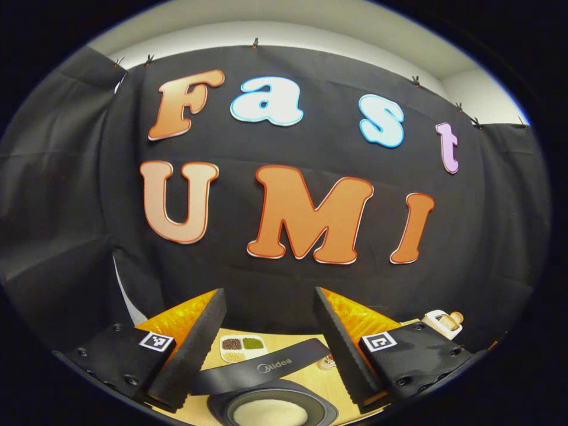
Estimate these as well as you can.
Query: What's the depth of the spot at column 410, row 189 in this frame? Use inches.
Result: Depth: 22.7 inches.
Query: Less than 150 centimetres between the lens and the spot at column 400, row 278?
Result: yes
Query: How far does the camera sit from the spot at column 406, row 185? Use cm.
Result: 57.5 centimetres from the camera.
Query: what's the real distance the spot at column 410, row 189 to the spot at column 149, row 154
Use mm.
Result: The distance is about 961 millimetres.
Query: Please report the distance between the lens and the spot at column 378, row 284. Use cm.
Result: Looks like 62.8 centimetres.
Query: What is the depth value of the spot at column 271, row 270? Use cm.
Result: I'd say 60.8 centimetres.
